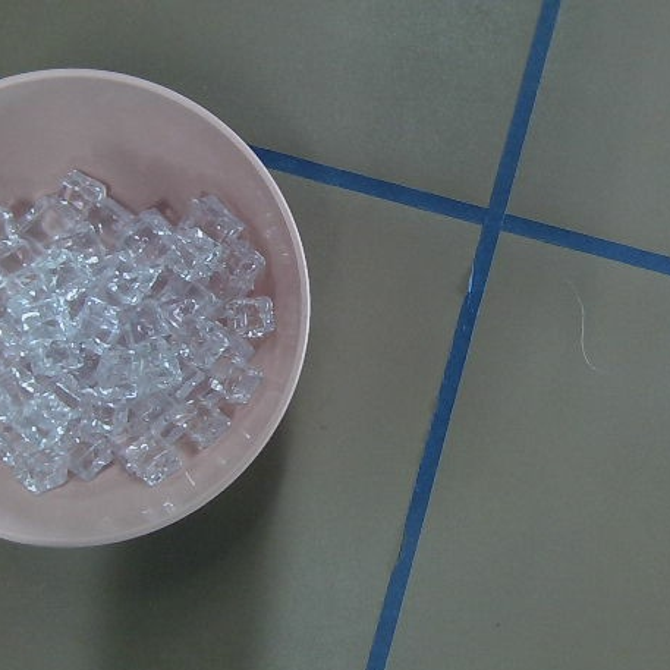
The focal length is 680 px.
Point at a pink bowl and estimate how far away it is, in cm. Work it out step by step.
Position in the image: (2, 142)
Edge pixels: (106, 72), (106, 541)
Span in the image = 541 - 72 = 469 px
Actual span ~ 19.8 cm
Distance = focal length * actual span / span in the image = 680 * 19.8 / 469 = 28.7 cm
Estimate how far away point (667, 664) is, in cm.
38.3
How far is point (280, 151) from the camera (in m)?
0.384
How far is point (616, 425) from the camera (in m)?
0.385
